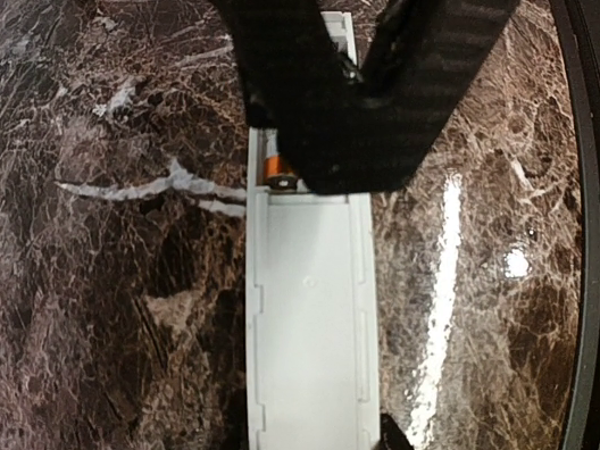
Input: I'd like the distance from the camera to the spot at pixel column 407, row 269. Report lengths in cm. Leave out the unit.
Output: 11
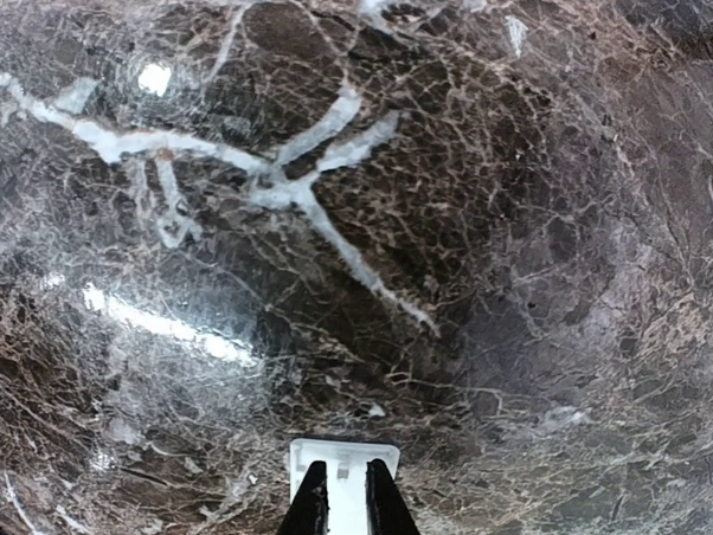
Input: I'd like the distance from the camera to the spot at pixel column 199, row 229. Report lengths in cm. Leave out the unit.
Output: 9
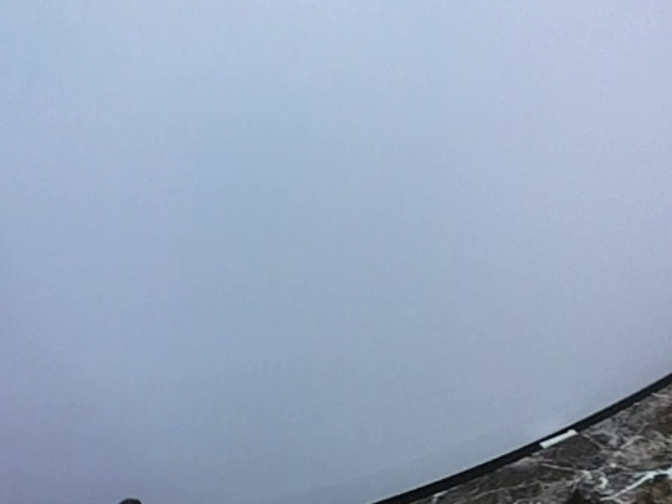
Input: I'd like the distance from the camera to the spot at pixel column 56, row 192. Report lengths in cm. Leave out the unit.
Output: 40
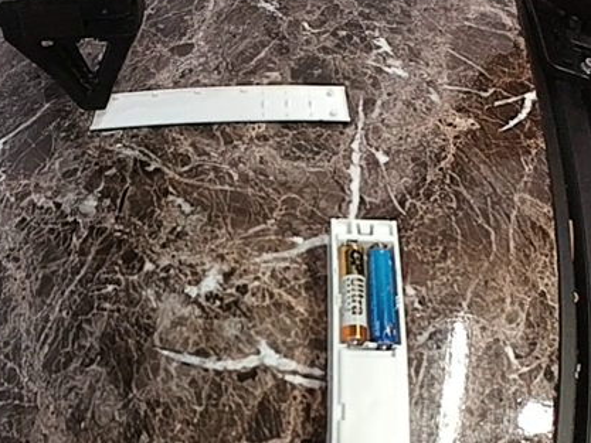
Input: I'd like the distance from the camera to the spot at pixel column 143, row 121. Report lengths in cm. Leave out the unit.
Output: 27
